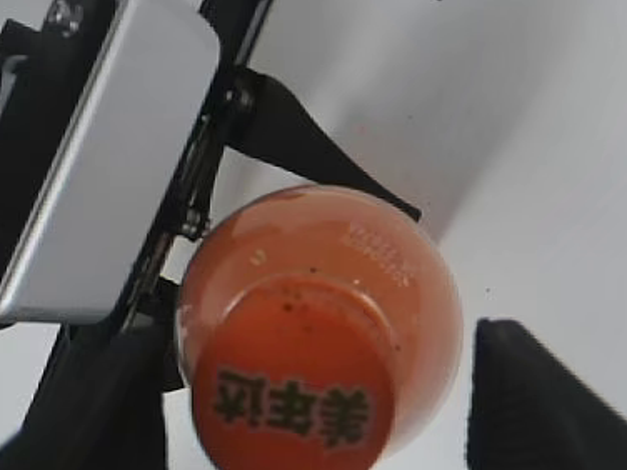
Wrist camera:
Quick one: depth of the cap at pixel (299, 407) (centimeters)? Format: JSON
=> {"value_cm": 11.5}
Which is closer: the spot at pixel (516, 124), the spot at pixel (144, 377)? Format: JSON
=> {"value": "spot at pixel (144, 377)"}
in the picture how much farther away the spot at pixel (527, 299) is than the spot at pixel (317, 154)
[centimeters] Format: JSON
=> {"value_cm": 10.0}
